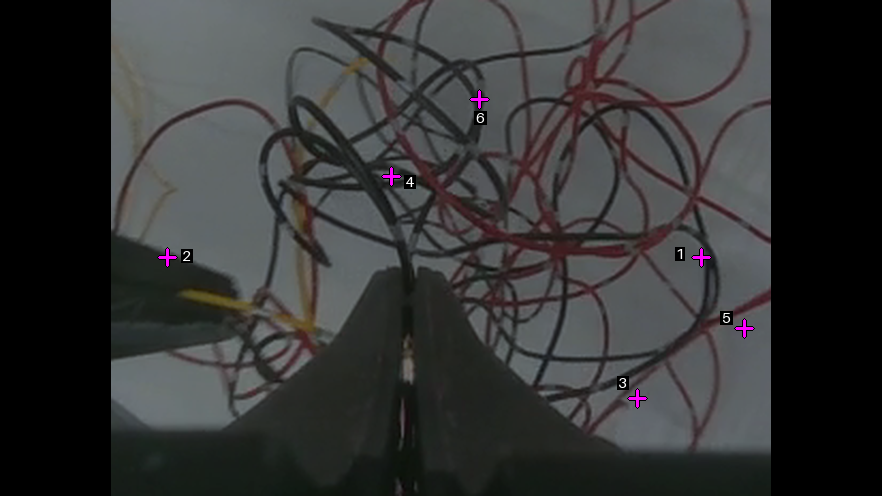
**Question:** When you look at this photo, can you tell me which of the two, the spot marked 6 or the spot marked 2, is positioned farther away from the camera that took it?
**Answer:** spot marked 6

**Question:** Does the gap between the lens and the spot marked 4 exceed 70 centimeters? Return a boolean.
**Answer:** false

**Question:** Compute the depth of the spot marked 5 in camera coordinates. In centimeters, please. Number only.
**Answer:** 26.5

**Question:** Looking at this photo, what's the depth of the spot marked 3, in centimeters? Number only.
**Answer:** 28.0

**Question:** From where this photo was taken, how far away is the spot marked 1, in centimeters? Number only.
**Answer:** 27.0

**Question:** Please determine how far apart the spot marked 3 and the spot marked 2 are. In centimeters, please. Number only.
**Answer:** 17.2

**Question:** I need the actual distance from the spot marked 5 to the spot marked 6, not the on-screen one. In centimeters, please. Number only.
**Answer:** 11.8

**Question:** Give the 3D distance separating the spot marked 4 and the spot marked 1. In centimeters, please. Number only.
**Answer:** 11.6

